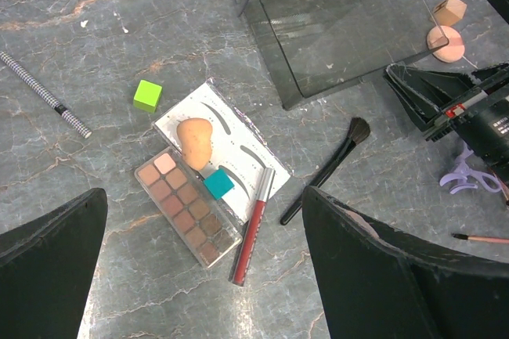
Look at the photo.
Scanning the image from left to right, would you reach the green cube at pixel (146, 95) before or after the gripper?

Before

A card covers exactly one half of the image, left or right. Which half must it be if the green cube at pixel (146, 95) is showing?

Right

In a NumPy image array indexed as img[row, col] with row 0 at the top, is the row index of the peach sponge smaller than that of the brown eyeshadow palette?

Yes

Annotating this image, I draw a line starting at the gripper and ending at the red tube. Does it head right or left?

Right

